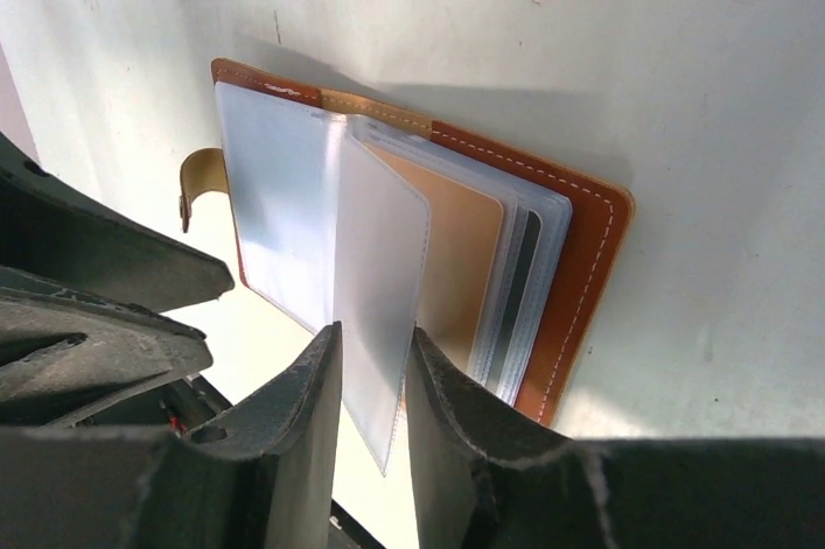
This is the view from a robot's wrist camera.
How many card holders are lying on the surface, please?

There is one card holder on the surface.

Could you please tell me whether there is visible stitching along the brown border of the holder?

Yes, there is light stitching along the brown border.

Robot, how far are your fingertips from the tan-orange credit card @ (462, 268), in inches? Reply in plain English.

About 1.4 in straight-line.

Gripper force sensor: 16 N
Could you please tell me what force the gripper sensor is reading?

The gripper force sensor is reading 16 N.

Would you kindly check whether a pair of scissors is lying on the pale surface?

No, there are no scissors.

